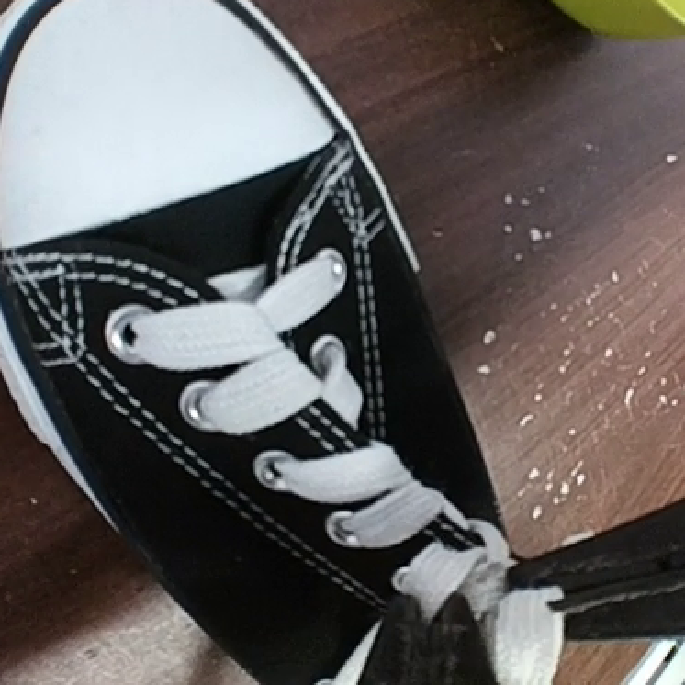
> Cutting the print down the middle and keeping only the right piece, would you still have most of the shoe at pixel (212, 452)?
No.
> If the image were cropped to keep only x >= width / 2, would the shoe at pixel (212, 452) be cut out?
Yes.
